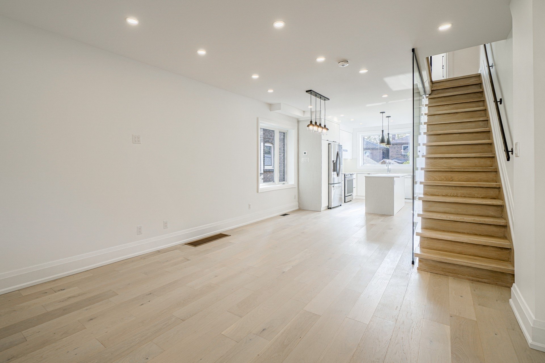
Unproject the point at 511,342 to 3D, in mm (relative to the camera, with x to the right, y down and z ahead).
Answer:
(1562, 1051, 1665)

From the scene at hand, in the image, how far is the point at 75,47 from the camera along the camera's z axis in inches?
108

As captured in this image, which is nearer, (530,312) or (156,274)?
(530,312)

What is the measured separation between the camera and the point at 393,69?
142 inches

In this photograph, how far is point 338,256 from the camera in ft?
10.8

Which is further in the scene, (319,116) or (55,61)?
(319,116)

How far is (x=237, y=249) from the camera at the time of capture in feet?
11.6

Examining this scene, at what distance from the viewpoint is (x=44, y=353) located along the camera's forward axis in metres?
1.60

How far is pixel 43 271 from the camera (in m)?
2.57

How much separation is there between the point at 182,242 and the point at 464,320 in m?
3.42

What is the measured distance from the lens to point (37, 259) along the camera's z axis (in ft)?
8.34

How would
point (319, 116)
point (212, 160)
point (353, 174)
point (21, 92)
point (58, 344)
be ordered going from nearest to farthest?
point (58, 344), point (21, 92), point (212, 160), point (319, 116), point (353, 174)

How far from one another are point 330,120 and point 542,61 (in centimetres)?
546

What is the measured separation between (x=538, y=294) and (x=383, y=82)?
3426 mm

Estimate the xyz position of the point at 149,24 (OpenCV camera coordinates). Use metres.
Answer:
(-1.17, -1.50, 2.43)

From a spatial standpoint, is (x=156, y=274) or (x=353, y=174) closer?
(x=156, y=274)

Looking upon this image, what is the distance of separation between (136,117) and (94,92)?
19.7 inches

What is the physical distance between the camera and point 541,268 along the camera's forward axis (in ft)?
5.35

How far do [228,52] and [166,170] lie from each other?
5.90 ft

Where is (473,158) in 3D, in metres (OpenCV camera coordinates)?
(2.67, -0.30, 3.39)

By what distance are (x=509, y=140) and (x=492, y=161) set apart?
1.44 ft

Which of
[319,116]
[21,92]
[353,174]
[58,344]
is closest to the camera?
[58,344]

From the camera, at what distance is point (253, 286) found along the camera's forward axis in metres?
2.48
